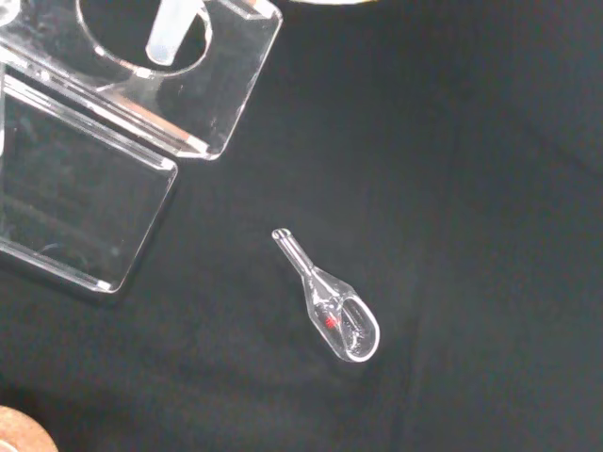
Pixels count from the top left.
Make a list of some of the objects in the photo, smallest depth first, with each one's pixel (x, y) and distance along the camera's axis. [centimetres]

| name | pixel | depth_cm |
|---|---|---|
| clear acrylic container | [80, 200] | 35.1 |
| clear glass scoop | [341, 317] | 39.8 |

